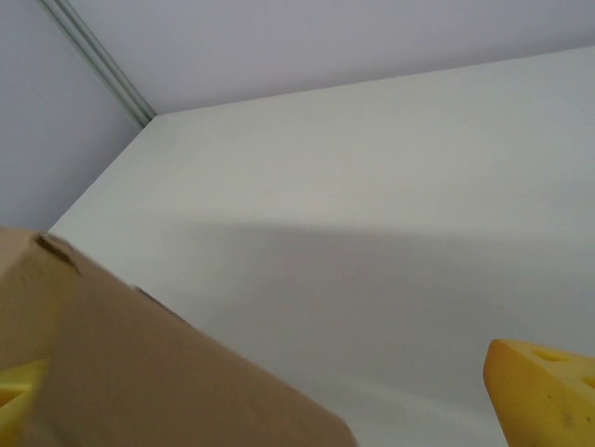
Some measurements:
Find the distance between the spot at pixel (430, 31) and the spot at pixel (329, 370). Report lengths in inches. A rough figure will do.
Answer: 16 in
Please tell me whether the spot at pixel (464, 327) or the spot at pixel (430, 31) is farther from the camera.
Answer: the spot at pixel (430, 31)
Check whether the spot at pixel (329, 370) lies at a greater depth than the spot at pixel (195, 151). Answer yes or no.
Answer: no
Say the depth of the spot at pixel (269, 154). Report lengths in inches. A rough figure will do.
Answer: 19 in
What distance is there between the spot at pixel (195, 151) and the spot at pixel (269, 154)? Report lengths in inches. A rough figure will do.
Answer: 6 in
